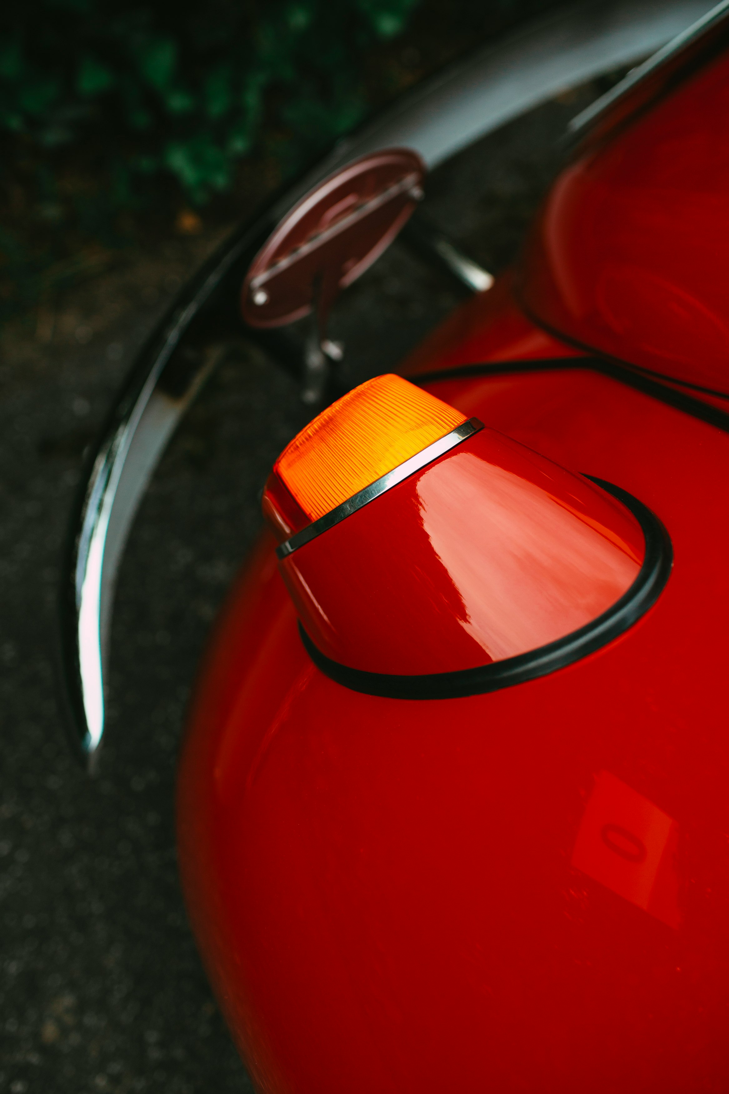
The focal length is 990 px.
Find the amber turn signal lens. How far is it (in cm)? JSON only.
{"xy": [361, 442], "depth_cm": 36.3}
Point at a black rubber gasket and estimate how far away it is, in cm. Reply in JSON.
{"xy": [544, 652], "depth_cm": 35.9}
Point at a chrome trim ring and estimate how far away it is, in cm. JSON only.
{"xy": [380, 486], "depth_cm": 35.5}
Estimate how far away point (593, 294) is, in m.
0.497
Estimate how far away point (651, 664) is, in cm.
36.3
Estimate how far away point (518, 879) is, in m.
0.349
